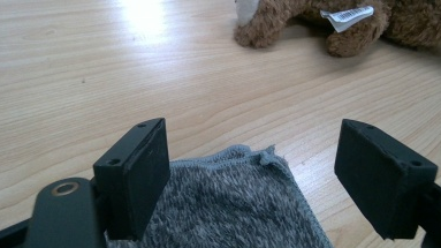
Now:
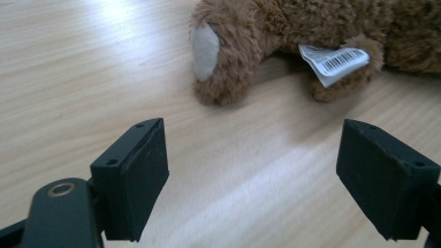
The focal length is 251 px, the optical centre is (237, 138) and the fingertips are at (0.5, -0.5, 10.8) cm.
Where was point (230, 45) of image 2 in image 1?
out of view
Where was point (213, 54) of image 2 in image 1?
[255, 2]
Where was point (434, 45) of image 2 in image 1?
[430, 17]
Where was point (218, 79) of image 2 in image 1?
[256, 22]
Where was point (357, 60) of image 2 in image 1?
[365, 12]
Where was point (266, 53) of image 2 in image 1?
[293, 13]
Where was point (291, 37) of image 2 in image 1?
[315, 2]
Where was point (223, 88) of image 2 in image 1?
[259, 31]
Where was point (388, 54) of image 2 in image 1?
[393, 27]
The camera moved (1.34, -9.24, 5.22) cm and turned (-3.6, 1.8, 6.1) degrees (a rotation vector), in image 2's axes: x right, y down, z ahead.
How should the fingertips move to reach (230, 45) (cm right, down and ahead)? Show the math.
Same point in image 1: out of view, so can't triangulate
Depth by eye ≈ 19.6 cm
Right of the camera = (x − centre x) × depth / focal length = (230 − 237) × 19.6 / 251 = -0.5 cm
Down from the camera = (y − centre y) × depth / focal length = (45 − 138) × 19.6 / 251 = -7.3 cm
Offset = (right, down, depth) − fingertips = (-0.5, -7.3, 19.6) − (0.5, -0.5, 10.8) = (-1.0, -6.8, 8.8) cm
Between the fingers? no
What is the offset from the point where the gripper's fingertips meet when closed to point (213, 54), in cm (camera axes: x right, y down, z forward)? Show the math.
Same point in image 1: (255, 2)
Lens distortion: small
With the camera's turn undone = (255, 2) rotated by (3.6, -1.8, -6.1) degrees = (232, -20)
Parallax in y = -20 − 54 = -74 px
Pixels from centre = -20 − 138 = -158 px
Depth = (focal length × move down − pixels from centre × move ahead) / parallax = (251 × (-9.24) − (-158) × 5.22) / (-74) = (-2319.24 − (-824.76)) / (-74) = -1494.48 / (-74) = 20.2 cm
Right of the camera = (x − centre x) × depth / focal length = (213 − 237) × 20.2 / 251 = -1.9 cm
Down from the camera = (y − centre y) × depth / focal length = (54 − 138) × 20.2 / 251 = -6.8 cm
Offset = (right, down, depth) − fingertips = (-1.9, -6.8, 20.2) − (0.5, -0.5, 10.8) = (-2.4, -6.3, 9.4) cm
Between the fingers? no
